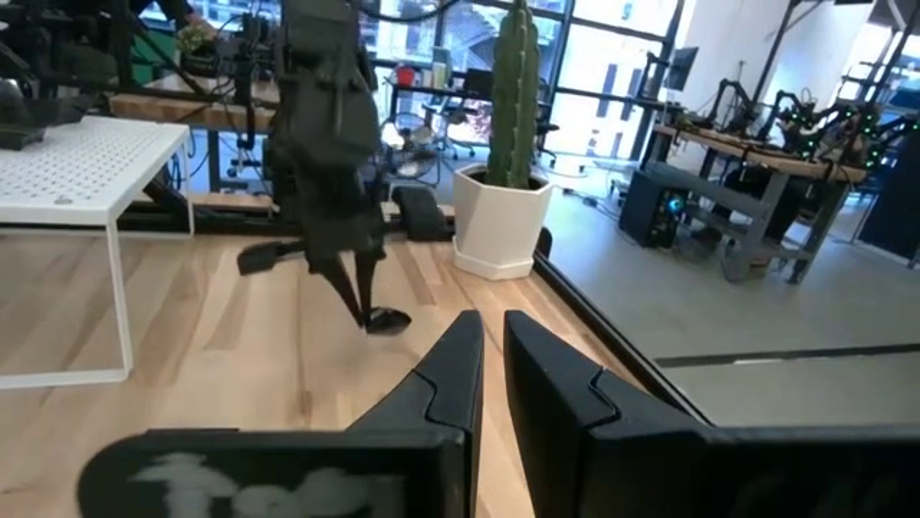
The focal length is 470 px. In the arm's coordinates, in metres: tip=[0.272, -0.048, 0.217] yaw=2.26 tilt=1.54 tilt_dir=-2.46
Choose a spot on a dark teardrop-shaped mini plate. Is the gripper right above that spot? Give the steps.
Dark teardrop-shaped mini plate: at (384, 321)
Going straight down, the gripper lands: below the image
Gap right in the image ≈ -0.064 m
Gap up in the image ≈ 0.347 m
Image right, in the arm's axes = (cos(yaw), sin(yaw)) = (cos(2.26), sin(2.26)) = (-0.636, 0.772)
Image up, in the arm's axes = (-sin(yaw), cos(yaw)) = (-0.772, -0.636)
Move = gap right · image right + gap up · image up = -0.064 · (-0.636, 0.772) + 0.347 · (-0.772, -0.636) = (-0.227, -0.270) m
Target = tip + move = (0.272, -0.048) + (-0.227, -0.270) = (0.045, -0.318) m
Length of the move = √((-0.227)² + (-0.270)²) = 0.353 m
Lined up (within 0.02 m)? 0.353 ≥ 0.02, so no
